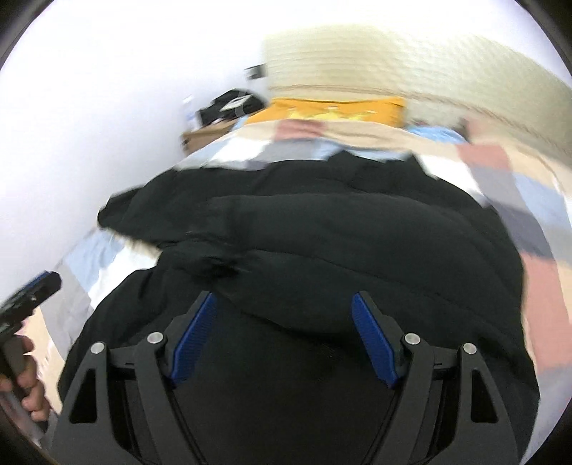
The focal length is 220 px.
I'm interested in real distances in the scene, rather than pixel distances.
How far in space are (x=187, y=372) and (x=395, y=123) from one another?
2.917 ft

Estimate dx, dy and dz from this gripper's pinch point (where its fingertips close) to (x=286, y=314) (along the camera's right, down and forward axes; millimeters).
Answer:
(1, 34, 60)

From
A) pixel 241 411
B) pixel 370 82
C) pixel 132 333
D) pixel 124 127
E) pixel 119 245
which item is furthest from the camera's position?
pixel 124 127

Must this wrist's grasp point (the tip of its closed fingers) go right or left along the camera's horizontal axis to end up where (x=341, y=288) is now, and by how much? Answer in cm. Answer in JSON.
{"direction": "right", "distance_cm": 4.8}

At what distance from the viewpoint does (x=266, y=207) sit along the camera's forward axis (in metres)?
0.244

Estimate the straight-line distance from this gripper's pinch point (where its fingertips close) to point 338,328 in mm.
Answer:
69

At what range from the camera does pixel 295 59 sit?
2.727 feet

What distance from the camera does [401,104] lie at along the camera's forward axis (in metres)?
0.689

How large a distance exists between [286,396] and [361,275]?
0.396ft

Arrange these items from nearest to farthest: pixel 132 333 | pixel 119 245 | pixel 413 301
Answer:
pixel 413 301 < pixel 132 333 < pixel 119 245

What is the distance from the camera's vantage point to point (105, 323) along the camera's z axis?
195mm

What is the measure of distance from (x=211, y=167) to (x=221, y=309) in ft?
1.020

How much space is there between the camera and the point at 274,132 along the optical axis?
2.409ft

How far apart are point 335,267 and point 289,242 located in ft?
0.173

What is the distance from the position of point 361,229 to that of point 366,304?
0.367 ft

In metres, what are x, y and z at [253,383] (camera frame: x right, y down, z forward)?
(-0.026, 0.124, 0.153)

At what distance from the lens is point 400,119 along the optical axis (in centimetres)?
71.0

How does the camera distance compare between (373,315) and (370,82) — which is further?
(370,82)

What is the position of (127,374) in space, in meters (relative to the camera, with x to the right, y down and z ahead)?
(-0.057, 0.051, 0.053)

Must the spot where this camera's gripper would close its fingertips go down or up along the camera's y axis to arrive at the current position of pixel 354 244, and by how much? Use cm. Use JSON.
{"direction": "up", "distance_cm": 2.8}

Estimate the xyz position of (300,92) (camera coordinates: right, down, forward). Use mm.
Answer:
(84, -725, 938)

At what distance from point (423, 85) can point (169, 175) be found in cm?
98.7

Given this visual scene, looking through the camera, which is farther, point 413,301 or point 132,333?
point 132,333

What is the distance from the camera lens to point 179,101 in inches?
41.70

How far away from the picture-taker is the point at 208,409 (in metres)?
0.133

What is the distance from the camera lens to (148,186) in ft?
1.511

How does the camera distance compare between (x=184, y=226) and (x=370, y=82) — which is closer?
(x=184, y=226)
